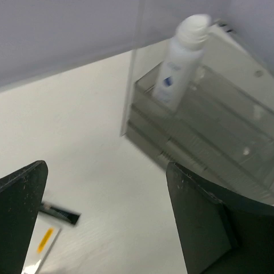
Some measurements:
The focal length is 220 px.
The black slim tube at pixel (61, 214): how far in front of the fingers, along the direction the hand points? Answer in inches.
Approx. 2.3 inches.
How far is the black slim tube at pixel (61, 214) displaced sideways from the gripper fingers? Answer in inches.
3.3 inches left.
